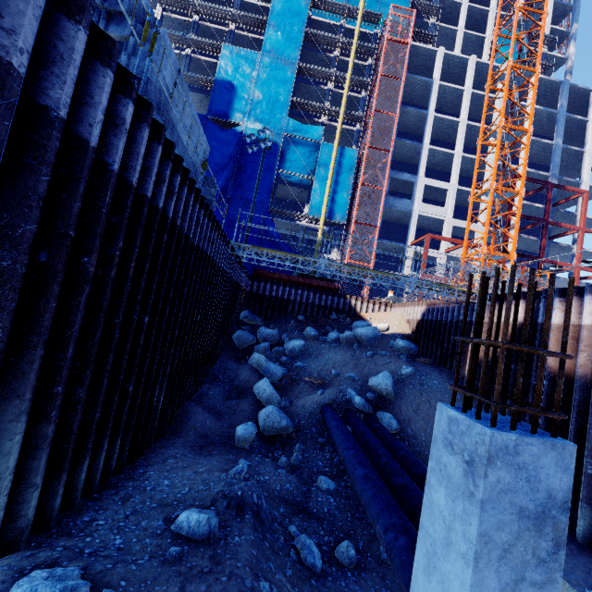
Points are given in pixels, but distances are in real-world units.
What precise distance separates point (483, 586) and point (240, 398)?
39.8 feet

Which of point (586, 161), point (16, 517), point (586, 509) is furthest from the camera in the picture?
point (586, 161)

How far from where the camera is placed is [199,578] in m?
3.45

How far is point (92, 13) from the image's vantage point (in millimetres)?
2955

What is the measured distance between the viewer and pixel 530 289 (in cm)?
205

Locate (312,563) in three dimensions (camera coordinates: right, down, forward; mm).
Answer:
(294, 4866, 5379)

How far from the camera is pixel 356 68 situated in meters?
34.9

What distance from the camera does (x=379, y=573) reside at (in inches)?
241

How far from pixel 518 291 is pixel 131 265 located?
5.02 m

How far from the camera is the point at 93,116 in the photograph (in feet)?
10.8

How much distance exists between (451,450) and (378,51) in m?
43.3

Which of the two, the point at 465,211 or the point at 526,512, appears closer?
the point at 526,512

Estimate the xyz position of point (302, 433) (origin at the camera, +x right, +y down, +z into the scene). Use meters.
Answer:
(0.23, 5.31, 11.44)

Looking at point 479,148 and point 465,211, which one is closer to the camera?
point 479,148

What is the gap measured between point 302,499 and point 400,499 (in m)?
2.48

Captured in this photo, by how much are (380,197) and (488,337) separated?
30.5 m

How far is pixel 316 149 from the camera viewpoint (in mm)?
31328

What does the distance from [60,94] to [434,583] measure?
5130 mm

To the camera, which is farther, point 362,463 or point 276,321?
point 276,321

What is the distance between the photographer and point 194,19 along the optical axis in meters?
32.6

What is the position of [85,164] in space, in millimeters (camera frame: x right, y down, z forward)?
(-2322, -1454, 3266)

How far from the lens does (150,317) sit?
6016mm

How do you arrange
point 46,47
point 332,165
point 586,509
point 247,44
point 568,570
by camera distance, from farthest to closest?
point 247,44, point 332,165, point 586,509, point 568,570, point 46,47
